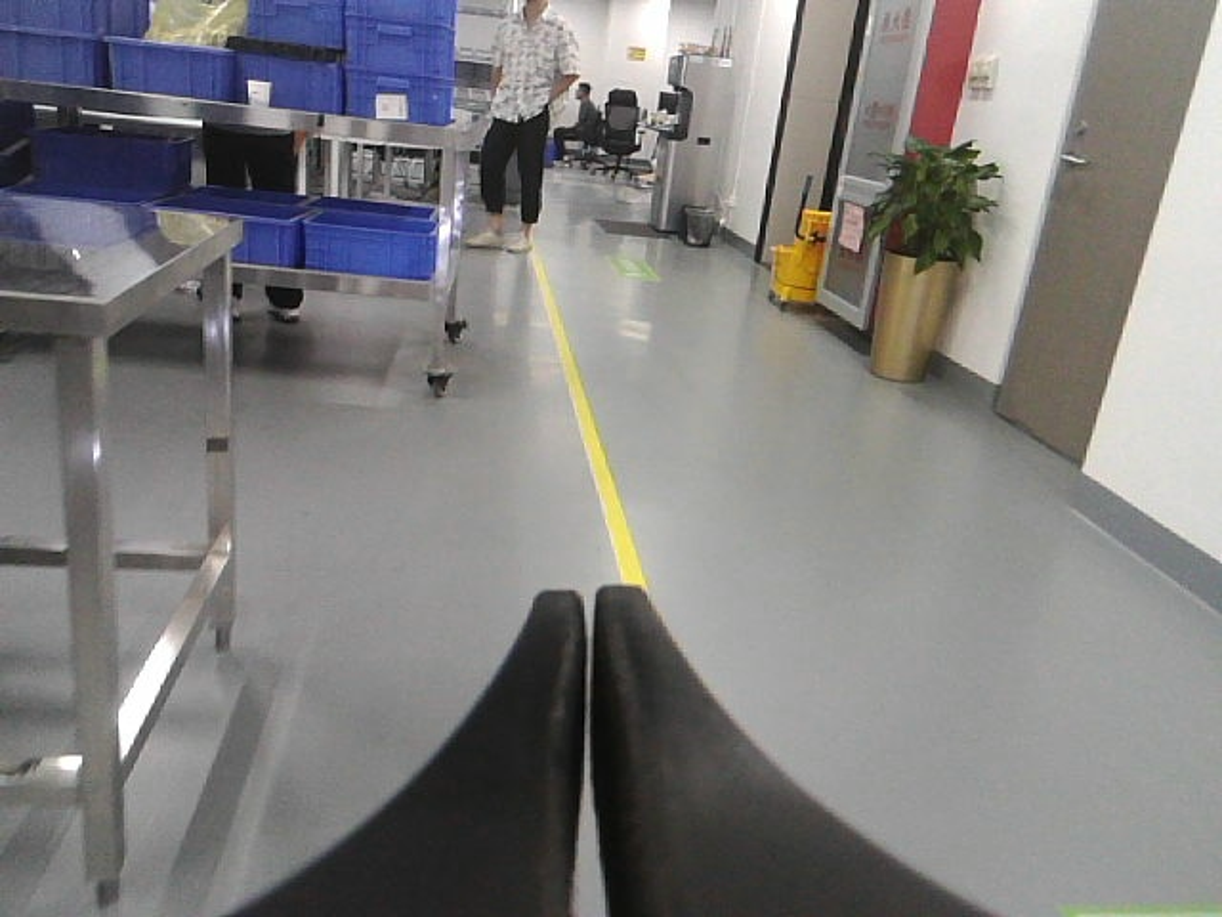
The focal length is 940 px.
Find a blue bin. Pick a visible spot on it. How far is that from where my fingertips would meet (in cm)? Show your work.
Where the fingertips would meet: at (595, 654), depth: about 12.0 cm
Blue bin: at (197, 71), depth: about 285.3 cm
Forward = object depth - fingertip depth = 285.3 - 12.0 = 273.3 cm
Right of the fingertips: about -119.1 cm
Down from the fingertips: about -107.5 cm
Straight-line distance = sqrt(forward^2 + right^2 + down^2) = sqrt(273.3^2 + (-119.1)^2 + (-107.5)^2) = 316.9 cm
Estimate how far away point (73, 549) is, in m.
1.005
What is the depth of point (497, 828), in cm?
6.7
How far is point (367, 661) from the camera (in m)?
1.719
